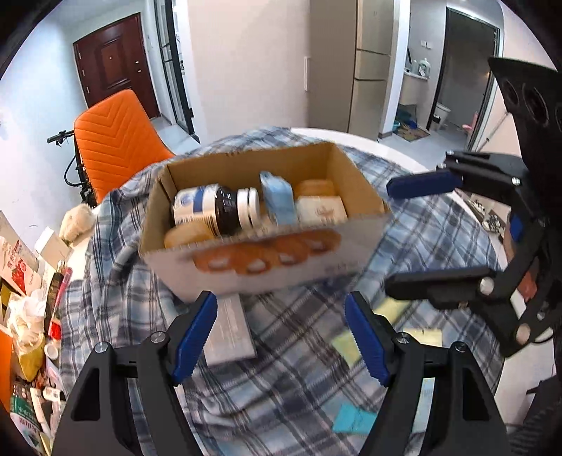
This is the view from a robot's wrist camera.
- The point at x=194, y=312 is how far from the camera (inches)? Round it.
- Close to 4 in.
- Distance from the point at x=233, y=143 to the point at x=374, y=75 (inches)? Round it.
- They're about 63 in apart.
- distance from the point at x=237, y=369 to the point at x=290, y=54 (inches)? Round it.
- Approximately 75 in.
